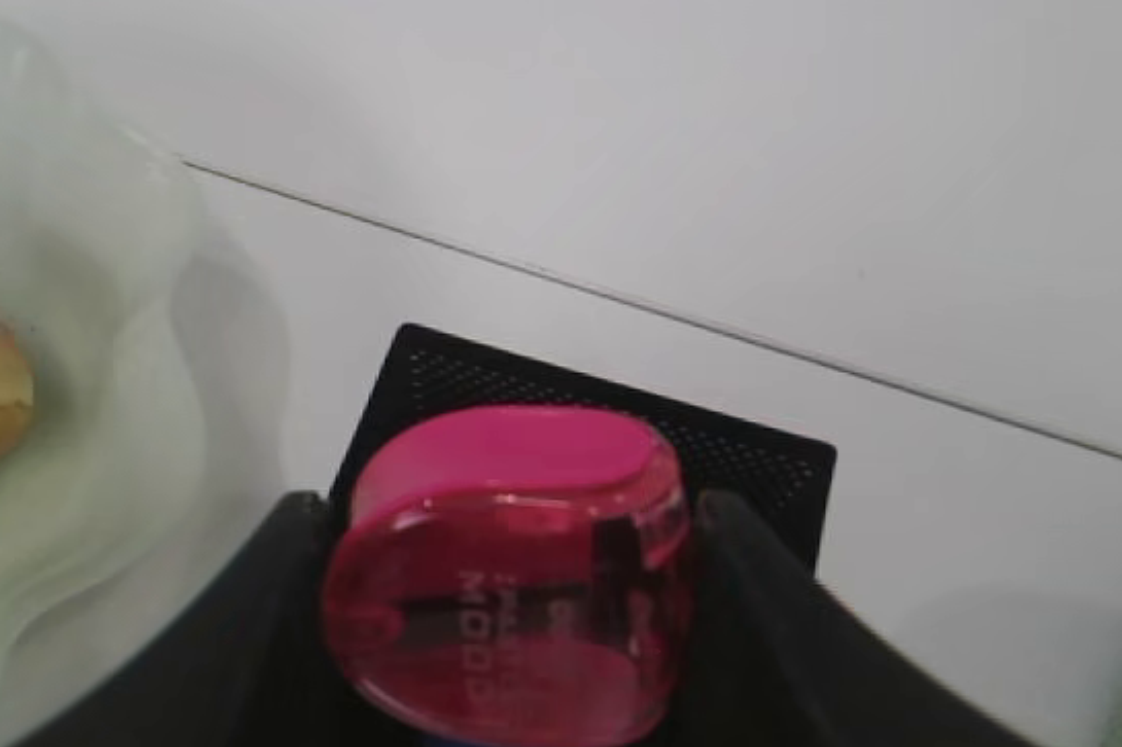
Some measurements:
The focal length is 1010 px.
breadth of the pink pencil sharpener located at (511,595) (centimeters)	3.7
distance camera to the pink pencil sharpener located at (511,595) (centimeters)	10.6
